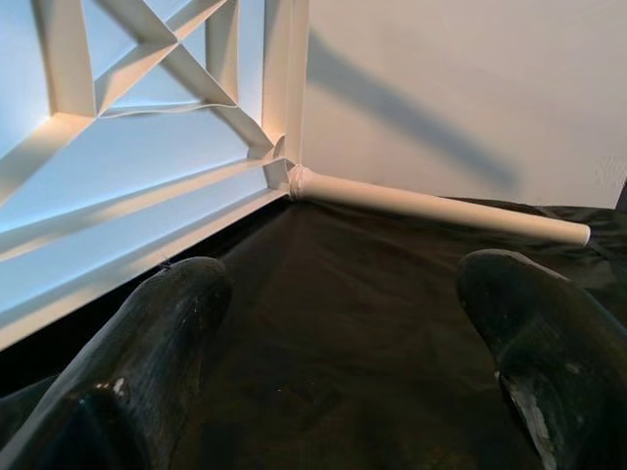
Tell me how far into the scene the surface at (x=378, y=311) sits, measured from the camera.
30.5 cm.
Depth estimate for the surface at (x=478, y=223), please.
49.5 cm.
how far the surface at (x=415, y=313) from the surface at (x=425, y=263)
10.5 cm.
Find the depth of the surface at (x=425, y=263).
39.9 cm.
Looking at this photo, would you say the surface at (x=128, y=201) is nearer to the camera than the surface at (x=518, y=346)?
No.
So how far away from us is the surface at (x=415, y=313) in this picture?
30.5 cm.
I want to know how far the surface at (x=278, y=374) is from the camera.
23.2 cm.
